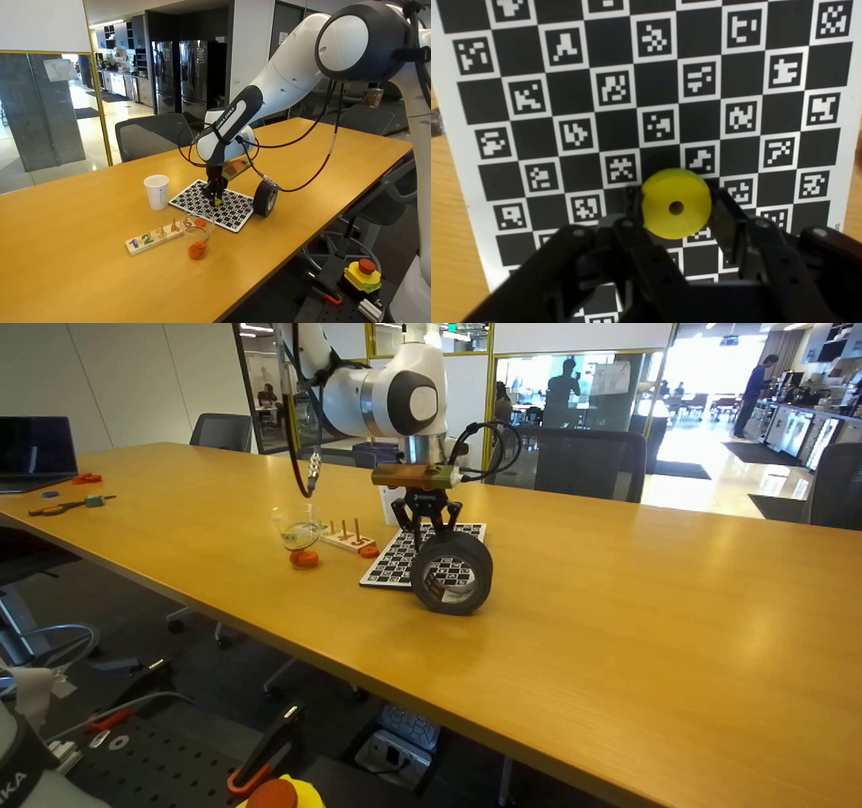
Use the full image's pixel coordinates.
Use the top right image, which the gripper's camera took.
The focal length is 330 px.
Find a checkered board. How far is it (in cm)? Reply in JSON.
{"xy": [619, 129], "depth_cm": 15.7}
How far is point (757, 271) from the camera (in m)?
0.102
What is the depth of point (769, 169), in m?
0.168
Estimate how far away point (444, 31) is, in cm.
14.0
